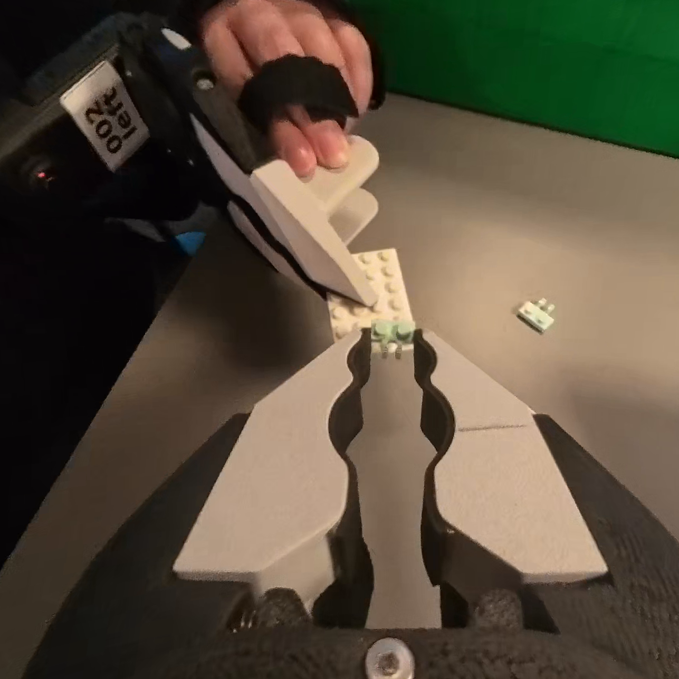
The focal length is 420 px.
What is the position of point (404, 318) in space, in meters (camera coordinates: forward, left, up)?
(0.167, -0.028, 0.007)

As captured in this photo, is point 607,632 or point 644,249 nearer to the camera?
point 607,632

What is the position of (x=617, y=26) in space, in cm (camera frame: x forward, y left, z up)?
(20.2, -13.7, 15.1)

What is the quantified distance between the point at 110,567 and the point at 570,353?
0.644ft

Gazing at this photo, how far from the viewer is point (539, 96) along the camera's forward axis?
25.0cm

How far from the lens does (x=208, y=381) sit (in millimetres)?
218

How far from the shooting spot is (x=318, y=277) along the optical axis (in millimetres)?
173

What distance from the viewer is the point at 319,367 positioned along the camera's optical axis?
11.3 cm

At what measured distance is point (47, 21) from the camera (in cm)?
26.7

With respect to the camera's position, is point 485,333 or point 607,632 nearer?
point 607,632

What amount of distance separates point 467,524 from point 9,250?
247 mm

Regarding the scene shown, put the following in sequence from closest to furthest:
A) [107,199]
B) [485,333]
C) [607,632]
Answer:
[607,632] → [485,333] → [107,199]

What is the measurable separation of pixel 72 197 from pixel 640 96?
29.6cm

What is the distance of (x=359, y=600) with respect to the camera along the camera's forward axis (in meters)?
0.160

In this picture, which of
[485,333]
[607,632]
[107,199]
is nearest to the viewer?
[607,632]

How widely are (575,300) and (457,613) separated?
15.7 cm

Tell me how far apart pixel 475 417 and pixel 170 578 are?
0.064 metres

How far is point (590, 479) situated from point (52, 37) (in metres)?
0.335

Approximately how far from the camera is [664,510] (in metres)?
0.154

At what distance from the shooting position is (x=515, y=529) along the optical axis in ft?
0.212

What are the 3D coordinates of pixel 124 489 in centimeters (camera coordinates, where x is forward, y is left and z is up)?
(19.9, 9.3, -6.8)

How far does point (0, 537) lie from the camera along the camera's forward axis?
0.760 feet
